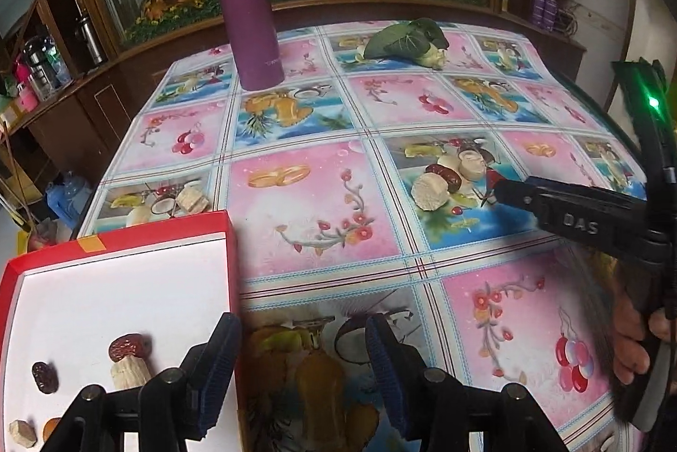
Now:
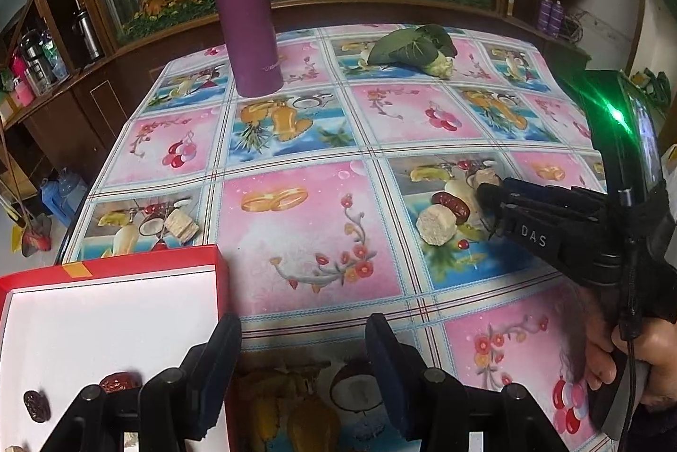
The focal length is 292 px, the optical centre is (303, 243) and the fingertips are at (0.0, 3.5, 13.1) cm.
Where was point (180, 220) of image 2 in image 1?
[191, 195]
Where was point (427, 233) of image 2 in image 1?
[422, 200]
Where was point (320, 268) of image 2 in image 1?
[323, 233]
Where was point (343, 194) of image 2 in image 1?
[342, 169]
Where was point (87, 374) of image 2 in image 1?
[97, 341]
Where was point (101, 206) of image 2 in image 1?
[113, 191]
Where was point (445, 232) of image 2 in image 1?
[438, 197]
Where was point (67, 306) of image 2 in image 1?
[80, 280]
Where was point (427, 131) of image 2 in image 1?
[421, 114]
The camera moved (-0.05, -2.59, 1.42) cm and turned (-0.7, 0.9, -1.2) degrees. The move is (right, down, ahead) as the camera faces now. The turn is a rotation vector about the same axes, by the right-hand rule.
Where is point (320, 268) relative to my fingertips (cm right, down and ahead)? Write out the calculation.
Same point in image 1: (323, 233)
Lens distortion: small
Without the rotation = (323, 233) rotated by (0.7, -0.9, 1.2) degrees = (319, 230)
Disparity in y = 230 - 268 = -38 px
Pixels from centre = 230 - 243 = -13 px
Depth = (focal length × move down - pixels from centre × move ahead) / disparity = (292 × (-2.59) - (-13) × 1.42) / (-38) = (-756.28 - (-18.46)) / (-38) = -737.82 / (-38) = 19.4 cm
Right of the camera = (x - centre x) × depth / focal length = (320 - 303) × 19.4 / 292 = 1.1 cm
Down from the camera = (y - centre y) × depth / focal length = (268 - 243) × 19.4 / 292 = 1.7 cm
Offset = (right, down, depth) - fingertips = (1.1, 1.7, 19.4) - (0.0, 3.5, 13.1) = (1.1, -1.8, 6.3) cm
Between the fingers? no
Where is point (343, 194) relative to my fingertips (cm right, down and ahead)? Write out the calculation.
Same point in image 1: (342, 169)
Lens distortion: small
Without the rotation = (342, 169) rotated by (0.7, -0.9, 1.2) degrees = (339, 166)
Disparity in y = 166 - 194 = -28 px
Pixels from centre = 166 - 243 = -77 px
Depth = (focal length × move down - pixels from centre × move ahead) / disparity = (292 × (-2.59) - (-77) × 1.42) / (-28) = (-756.28 - (-109.34)) / (-28) = -646.94 / (-28) = 23.1 cm
Right of the camera = (x - centre x) × depth / focal length = (343 - 303) × 23.1 / 292 = 3.2 cm
Down from the camera = (y - centre y) × depth / focal length = (194 - 243) × 23.1 / 292 = -3.9 cm
Offset = (right, down, depth) - fingertips = (3.2, -3.9, 23.1) - (0.0, 3.5, 13.1) = (3.2, -7.4, 10.0) cm
Between the fingers? no
